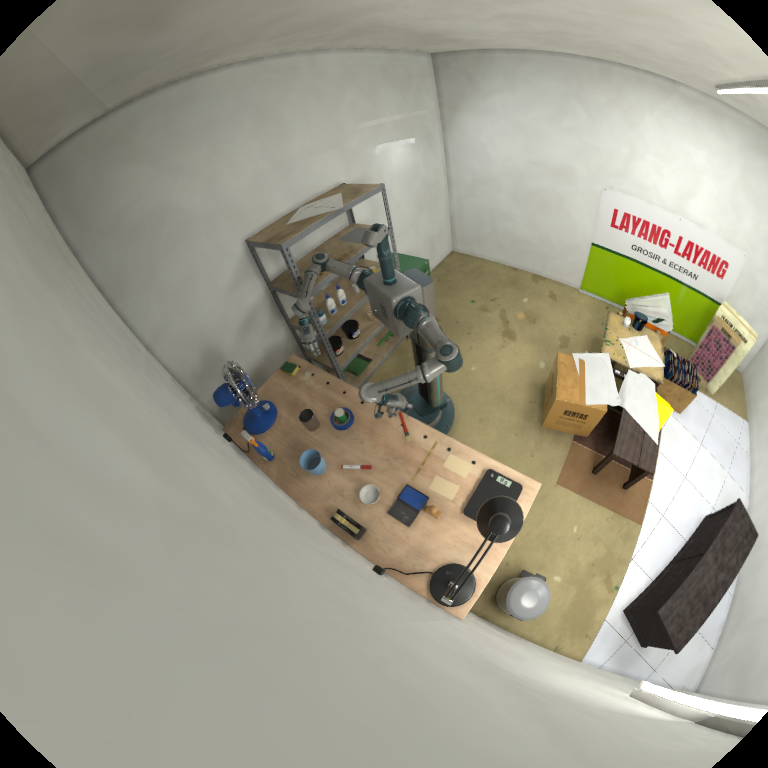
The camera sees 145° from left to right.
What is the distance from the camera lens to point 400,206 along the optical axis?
2566 millimetres

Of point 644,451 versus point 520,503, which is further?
point 644,451

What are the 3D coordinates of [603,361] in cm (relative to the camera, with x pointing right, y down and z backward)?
(166.8, -17.1, -189.1)

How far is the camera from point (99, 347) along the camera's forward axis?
1.243 ft

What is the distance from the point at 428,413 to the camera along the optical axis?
2203mm

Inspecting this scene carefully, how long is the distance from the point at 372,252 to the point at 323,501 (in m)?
2.159

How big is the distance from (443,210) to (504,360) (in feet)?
6.585

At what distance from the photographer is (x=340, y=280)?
2.311 meters

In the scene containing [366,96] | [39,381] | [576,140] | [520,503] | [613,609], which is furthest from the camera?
[576,140]

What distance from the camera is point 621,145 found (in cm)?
149.3

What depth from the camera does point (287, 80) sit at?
1135 millimetres

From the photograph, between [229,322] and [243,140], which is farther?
[229,322]

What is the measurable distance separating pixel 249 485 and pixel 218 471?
181 mm

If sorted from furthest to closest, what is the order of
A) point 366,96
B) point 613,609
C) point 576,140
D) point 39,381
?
point 576,140 > point 366,96 > point 613,609 > point 39,381

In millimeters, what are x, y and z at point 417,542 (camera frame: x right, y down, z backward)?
(127, 600, -1041)

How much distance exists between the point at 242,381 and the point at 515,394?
6.607ft

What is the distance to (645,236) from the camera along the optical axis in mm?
1954

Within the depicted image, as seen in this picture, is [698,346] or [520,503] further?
[698,346]

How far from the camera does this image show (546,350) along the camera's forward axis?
2.533 metres

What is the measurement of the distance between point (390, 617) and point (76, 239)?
1.799m

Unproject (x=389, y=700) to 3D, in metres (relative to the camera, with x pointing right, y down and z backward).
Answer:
(0.004, 0.224, -0.131)

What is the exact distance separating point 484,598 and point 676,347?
126.09 inches

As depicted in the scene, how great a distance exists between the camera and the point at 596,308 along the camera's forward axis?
8.989 ft
